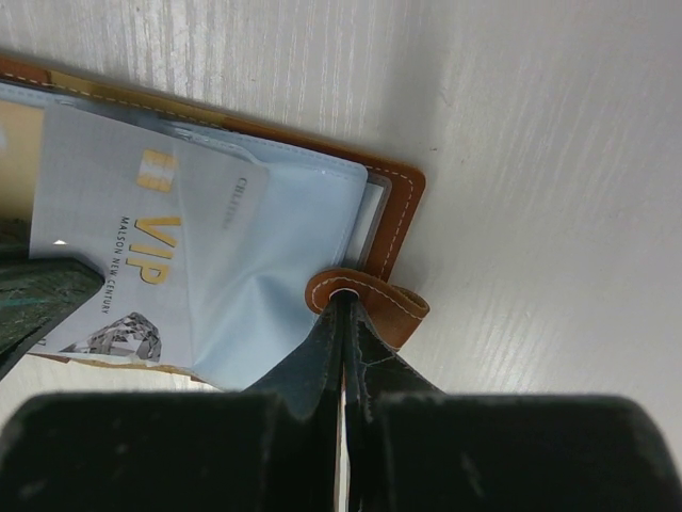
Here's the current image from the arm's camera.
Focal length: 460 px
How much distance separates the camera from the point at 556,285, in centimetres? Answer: 15.1 centimetres
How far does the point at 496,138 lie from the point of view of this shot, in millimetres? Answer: 124 millimetres
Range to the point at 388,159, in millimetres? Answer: 128 millimetres
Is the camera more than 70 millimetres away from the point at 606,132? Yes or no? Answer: yes
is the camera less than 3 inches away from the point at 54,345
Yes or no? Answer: no
